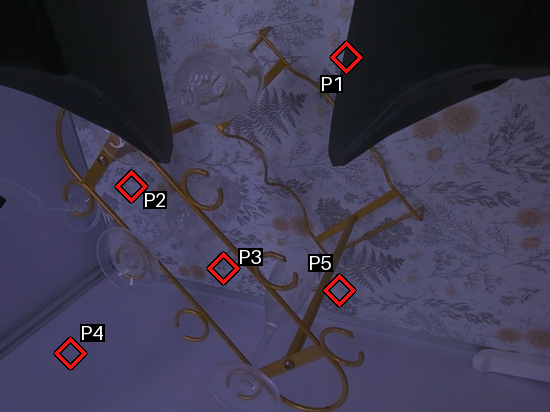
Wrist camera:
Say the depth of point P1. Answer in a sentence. That's 12.7 cm.
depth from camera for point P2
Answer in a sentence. Its depth is about 77.0 cm.
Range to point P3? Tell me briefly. Maybe 77.0 cm.
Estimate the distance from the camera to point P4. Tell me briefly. 70.8 cm, roughly.
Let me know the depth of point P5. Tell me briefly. Depth: 67.8 cm.
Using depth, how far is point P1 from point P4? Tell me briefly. Best guess: 80.4 cm.
